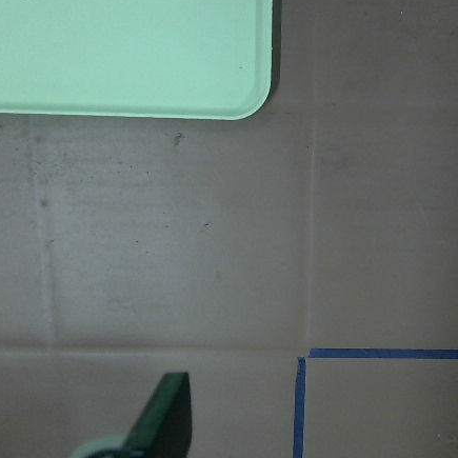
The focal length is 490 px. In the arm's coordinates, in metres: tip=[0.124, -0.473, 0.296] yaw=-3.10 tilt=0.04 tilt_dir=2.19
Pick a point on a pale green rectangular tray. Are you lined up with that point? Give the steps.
Pale green rectangular tray: pixel (110, 34)
Spot straight below the gripper: (308, 226)
Error right in the image ≈ -0.165 m
Error up in the image ≈ 0.172 m
Image right, in the arm's axes = (cos(yaw), sin(yaw)) = (cos(-3.10), sin(-3.10)) = (-0.999, -0.042)
Image up, in the arm's axes = (-sin(yaw), cos(yaw)) = (0.042, -0.999)
Move = error right · image right + error up · image up = -0.165 · (-0.999, -0.042) + 0.172 · (0.042, -0.999) = (0.172, -0.165) m
Goal = tip + move = (0.124, -0.473) + (0.172, -0.165) = (0.296, -0.638) m
Distance to move = √(0.172² + (-0.165)²) = 0.238 m
Lined up (within 0.02 m)? 0.238 ≥ 0.02, so no
